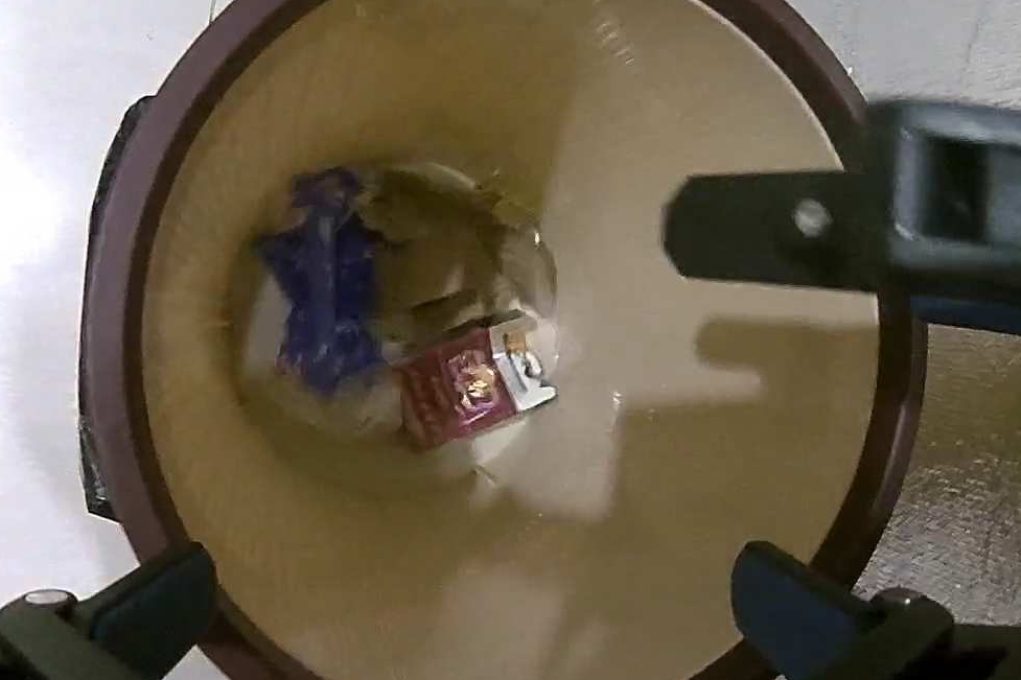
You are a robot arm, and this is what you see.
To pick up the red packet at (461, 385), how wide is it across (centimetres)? My estimate is 5.7 centimetres.
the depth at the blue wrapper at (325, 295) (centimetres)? It's about 37.6 centimetres away.
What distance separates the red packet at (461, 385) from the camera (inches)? Close to 16.8 inches.
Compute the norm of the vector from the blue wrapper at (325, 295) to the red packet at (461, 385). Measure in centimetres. Roughly 9.5 centimetres.
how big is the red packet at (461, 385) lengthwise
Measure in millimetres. 83 millimetres end to end.
